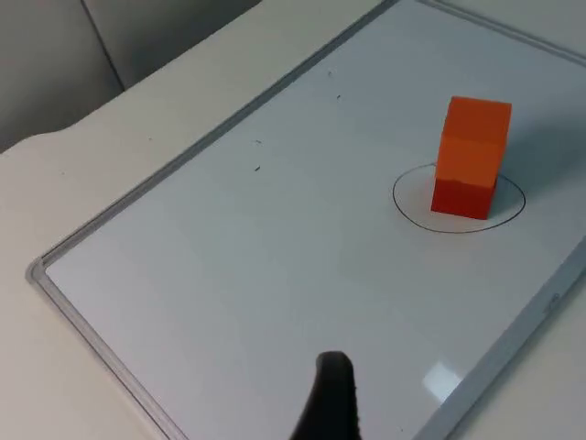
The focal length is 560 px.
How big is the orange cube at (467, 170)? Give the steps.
True size ≈ 10.9 cm
Edge pixels: (460, 215), (480, 100)
Apparent size = sqrt((480 - 460)^2 + (215 - 100)^2) = 117 px
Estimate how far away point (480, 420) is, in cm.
42.2
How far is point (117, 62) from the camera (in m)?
0.771
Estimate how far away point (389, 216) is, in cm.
54.0
